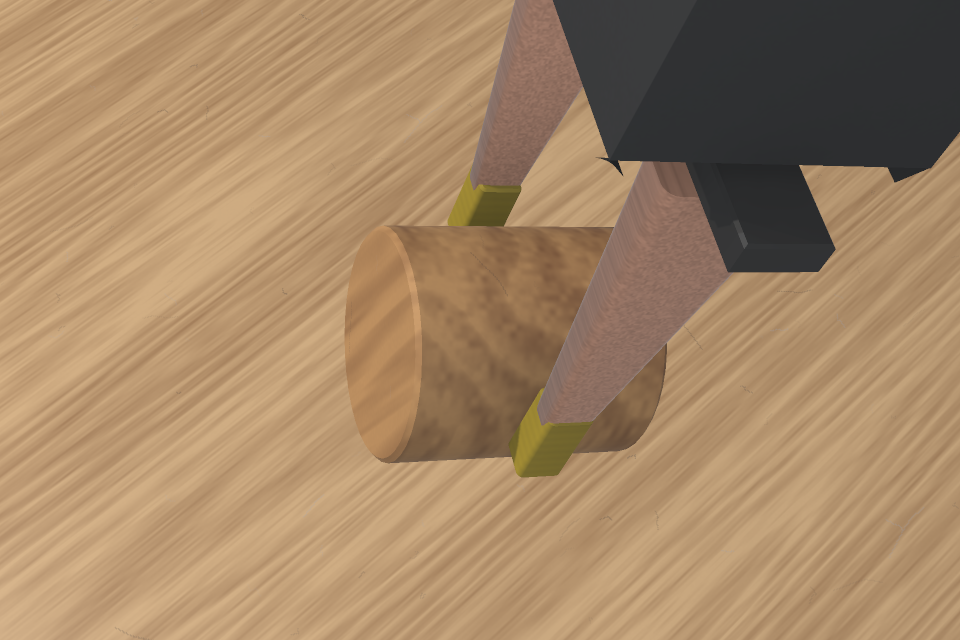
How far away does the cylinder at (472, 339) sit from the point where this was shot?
0.268 metres
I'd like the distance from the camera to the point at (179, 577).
0.452 metres
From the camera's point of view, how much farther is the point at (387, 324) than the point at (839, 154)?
0.074 metres
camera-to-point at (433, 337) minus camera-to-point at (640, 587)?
-0.190 metres
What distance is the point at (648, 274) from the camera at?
0.226 metres
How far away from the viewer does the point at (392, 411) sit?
0.277 metres
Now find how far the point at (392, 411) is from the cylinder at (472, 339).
0.021 metres
